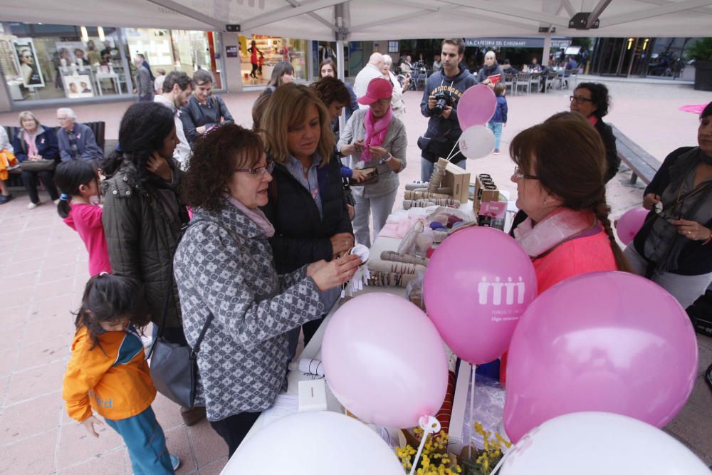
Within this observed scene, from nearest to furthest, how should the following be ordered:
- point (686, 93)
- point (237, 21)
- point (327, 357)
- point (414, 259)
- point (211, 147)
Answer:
point (327, 357)
point (211, 147)
point (414, 259)
point (237, 21)
point (686, 93)

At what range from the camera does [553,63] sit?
1834cm

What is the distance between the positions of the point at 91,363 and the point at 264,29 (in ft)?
10.7

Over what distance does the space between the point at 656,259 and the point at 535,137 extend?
5.05ft

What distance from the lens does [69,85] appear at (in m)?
12.1

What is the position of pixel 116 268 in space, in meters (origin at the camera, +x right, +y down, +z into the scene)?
(-1.06, 0.14, 1.74)

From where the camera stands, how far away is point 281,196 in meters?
1.82

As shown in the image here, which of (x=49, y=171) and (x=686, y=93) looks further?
(x=686, y=93)

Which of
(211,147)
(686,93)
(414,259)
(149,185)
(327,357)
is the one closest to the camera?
(327,357)

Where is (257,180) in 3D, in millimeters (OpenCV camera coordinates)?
(-333, -193, 1327)

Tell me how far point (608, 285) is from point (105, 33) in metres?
15.3

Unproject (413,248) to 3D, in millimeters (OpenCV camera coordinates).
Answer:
(340, 63, 2330)

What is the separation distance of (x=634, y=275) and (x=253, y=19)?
3518 mm

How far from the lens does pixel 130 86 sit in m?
13.0

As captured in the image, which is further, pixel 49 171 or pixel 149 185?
pixel 49 171

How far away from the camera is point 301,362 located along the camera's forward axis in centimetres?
152

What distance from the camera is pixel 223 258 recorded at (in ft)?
3.68

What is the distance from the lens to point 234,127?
136 cm

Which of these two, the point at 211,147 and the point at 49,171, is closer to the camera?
the point at 211,147

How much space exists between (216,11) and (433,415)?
3.35 metres

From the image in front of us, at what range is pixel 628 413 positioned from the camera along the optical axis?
80 centimetres

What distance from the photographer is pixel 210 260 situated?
111 cm

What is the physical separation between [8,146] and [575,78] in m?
19.4
